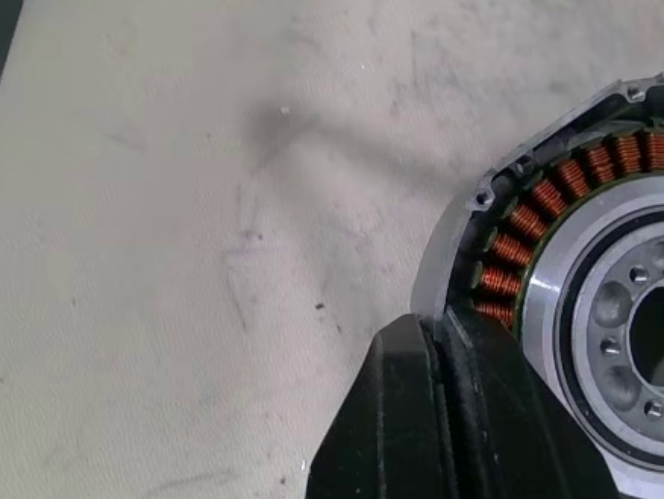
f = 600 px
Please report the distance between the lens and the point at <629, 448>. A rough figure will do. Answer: Roughly 100 millimetres
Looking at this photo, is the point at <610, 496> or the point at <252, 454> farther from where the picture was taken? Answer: The point at <252, 454>
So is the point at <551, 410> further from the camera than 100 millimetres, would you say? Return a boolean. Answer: False
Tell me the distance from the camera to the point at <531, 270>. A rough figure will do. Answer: Roughly 105 millimetres
